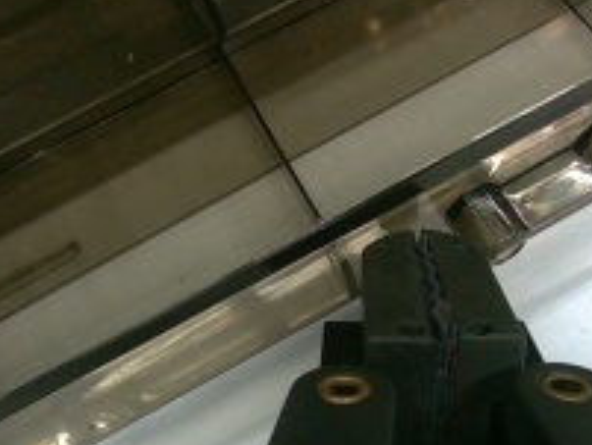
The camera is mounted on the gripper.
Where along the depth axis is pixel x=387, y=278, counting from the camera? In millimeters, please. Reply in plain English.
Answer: The camera is separated from pixel x=387, y=278 by 77 millimeters.
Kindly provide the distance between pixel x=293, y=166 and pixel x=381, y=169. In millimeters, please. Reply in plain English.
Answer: In the real scene, pixel x=293, y=166 and pixel x=381, y=169 are separated by 18 millimeters, point to point.
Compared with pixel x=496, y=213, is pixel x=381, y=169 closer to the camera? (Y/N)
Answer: N
